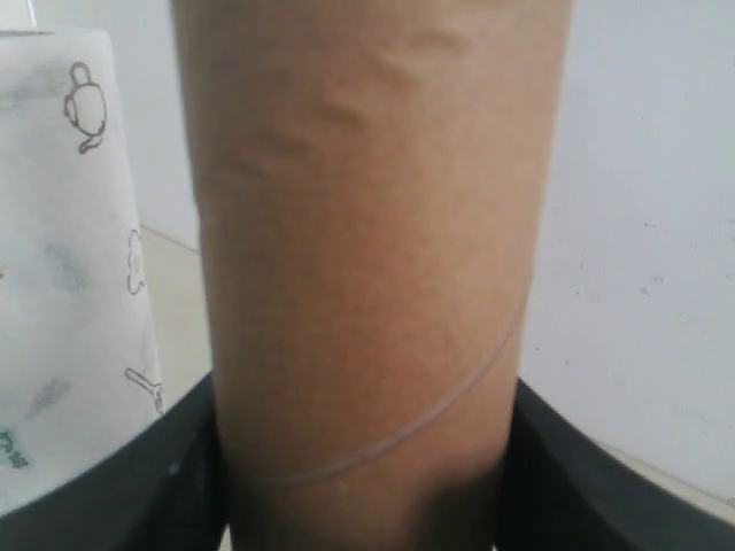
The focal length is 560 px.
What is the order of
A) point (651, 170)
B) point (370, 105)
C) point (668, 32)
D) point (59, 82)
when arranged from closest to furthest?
point (370, 105), point (59, 82), point (668, 32), point (651, 170)

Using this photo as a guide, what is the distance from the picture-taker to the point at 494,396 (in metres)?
0.085

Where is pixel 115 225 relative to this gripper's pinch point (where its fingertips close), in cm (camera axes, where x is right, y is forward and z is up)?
(-8.6, 7.7, 4.1)

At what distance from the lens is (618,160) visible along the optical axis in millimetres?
295

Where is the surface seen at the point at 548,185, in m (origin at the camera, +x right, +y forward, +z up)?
(0.104, 0.324, 0.038)

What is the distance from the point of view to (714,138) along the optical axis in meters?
0.264

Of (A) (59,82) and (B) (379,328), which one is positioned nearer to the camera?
(B) (379,328)

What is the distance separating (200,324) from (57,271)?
12.41 inches

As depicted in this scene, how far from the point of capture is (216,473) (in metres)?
0.094

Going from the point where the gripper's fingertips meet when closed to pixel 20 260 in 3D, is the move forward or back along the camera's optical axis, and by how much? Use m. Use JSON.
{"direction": "forward", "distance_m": 0.054}

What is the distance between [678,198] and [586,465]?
0.245 meters

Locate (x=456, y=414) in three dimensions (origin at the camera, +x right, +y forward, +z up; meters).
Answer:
(0.013, 0.081, -0.023)

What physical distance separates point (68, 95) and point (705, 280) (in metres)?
0.291

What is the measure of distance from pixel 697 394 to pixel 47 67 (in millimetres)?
333

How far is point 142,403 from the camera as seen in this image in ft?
0.727

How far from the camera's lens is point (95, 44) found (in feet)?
0.604

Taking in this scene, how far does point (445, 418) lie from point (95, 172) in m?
0.153

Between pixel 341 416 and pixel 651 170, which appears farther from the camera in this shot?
pixel 651 170

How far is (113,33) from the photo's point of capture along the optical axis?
23.02 inches

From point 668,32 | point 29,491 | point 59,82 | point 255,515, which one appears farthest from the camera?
point 668,32

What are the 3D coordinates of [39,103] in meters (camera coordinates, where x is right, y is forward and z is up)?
(-0.095, 0.166, 0.043)

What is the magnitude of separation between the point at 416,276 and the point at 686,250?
267 mm

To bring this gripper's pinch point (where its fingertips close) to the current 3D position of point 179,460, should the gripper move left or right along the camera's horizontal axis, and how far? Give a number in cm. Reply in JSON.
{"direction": "left", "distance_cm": 2.5}

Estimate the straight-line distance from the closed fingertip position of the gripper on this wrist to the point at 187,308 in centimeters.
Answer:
42.5

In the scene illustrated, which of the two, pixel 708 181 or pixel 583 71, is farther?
pixel 583 71

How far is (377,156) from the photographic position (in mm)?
64

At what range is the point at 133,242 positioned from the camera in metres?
0.209
